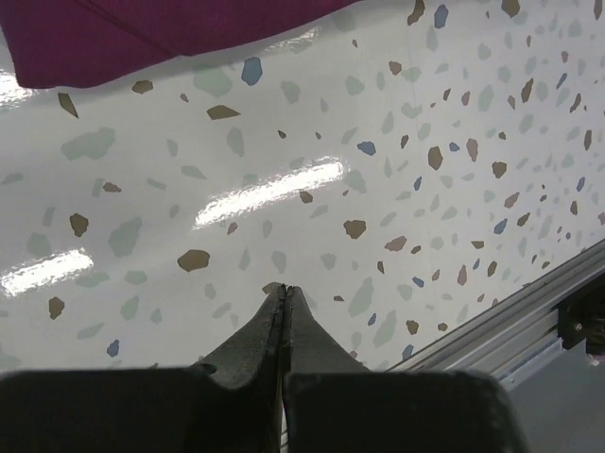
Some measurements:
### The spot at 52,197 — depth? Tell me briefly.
Approximately 18.5 cm.

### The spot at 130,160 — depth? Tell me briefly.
Approximately 19.6 cm.

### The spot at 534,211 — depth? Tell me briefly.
Approximately 36.1 cm.

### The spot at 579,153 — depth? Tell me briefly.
Approximately 36.8 cm.

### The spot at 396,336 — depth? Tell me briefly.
Approximately 32.2 cm.

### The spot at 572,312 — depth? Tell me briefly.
Approximately 42.6 cm.

